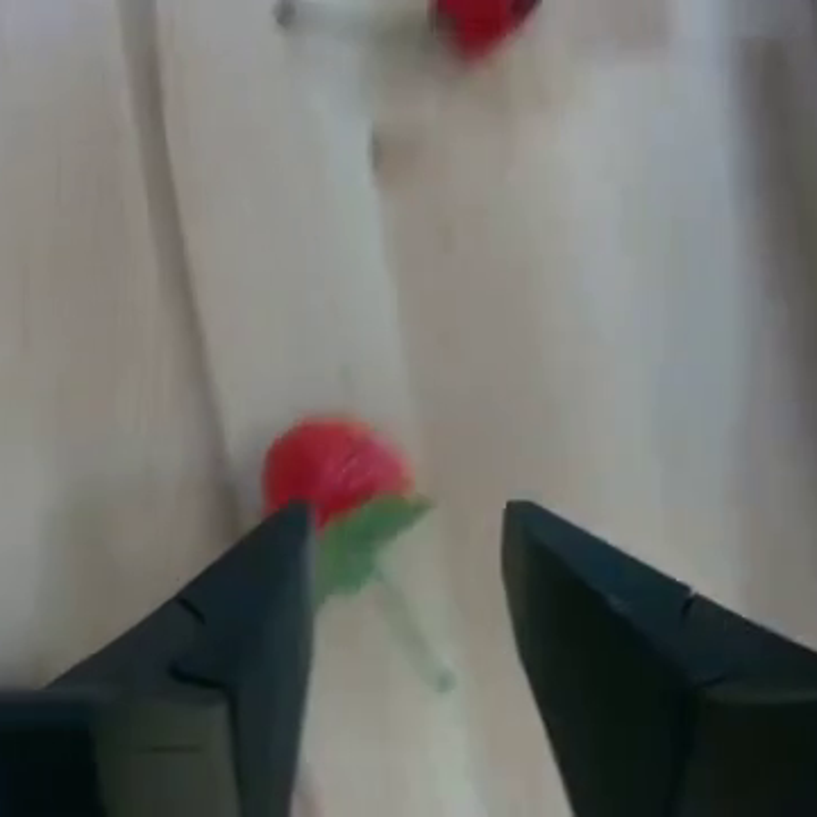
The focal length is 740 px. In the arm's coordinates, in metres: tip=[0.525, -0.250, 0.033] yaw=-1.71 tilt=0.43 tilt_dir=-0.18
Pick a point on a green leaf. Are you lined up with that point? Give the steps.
Green leaf: at (361, 543)
Where the gripper would land: (411, 513)
Gap right in the picture ~ -0.009 m
Gap up in the picture ~ -0.005 m
Picture right, in the arm's axes = (cos(yaw), sin(yaw)) = (cos(-1.71), sin(-1.71)) = (-0.139, -0.990)
Picture up, in the arm's axes = (-sin(yaw), cos(yaw)) = (0.990, -0.139)
Move = gap right * picture right + gap up * picture up = -0.009 * (-0.139, -0.990) + (-0.005) * (0.990, -0.139) = (-0.004, 0.010) m
New position = tip + move = (0.525, -0.250) + (-0.004, 0.010) = (0.521, -0.240) m
Distance to move = sqrt((-0.004)**2 + 0.010**2) = 0.011 m
Lined up (within 0.02 m)? 0.011 < 0.02, so yes
